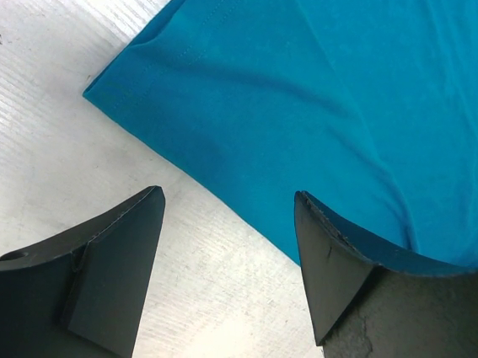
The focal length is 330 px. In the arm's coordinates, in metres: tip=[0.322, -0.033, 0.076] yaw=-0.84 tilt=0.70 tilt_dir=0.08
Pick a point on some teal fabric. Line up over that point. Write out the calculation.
Teal fabric: pixel (344, 77)
Spot straight below the gripper: (185, 156)
Offset right in the picture ≈ 0.118 m
Offset up in the picture ≈ 0.042 m
Picture right, in the arm's axes = (cos(yaw), sin(yaw)) = (cos(-0.84), sin(-0.84)) = (0.667, -0.745)
Picture up, in the arm's axes = (-sin(yaw), cos(yaw)) = (0.745, 0.667)
Move = offset right · picture right + offset up · picture up = 0.118 · (0.667, -0.745) + 0.042 · (0.745, 0.667) = (0.110, -0.060) m
Goal = tip + move = (0.322, -0.033) + (0.110, -0.060) = (0.432, -0.093) m
Length of the move = √(0.110² + (-0.060)²) = 0.125 m
Lined up already (within 0.02 m)? 0.125 ≥ 0.02, so no
